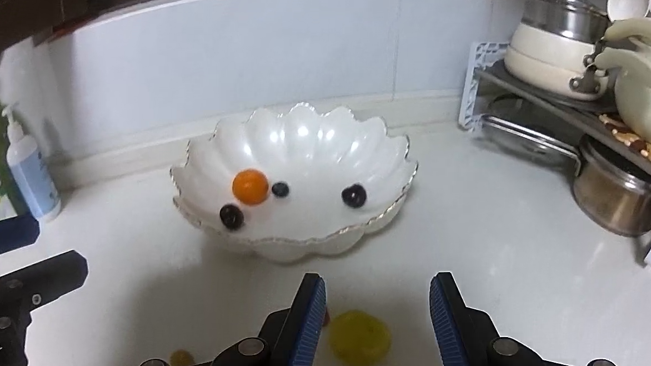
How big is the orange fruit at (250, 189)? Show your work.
Real span ≈ 4.3 cm
Edge pixels: (250, 169), (250, 205)
Span in the image = 205 - 169 = 36 px
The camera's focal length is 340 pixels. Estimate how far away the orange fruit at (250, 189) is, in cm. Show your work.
Depth = focal length × real span / span in the image = 340 × 4.3 / 36 = 40.6 cm
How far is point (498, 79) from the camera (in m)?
0.485
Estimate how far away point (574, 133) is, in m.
0.542
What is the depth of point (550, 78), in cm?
41.6
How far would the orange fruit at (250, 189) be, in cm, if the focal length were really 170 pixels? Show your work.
Depth = focal length × real span / span in the image = 170 × 4.3 / 36 = 20.3 cm
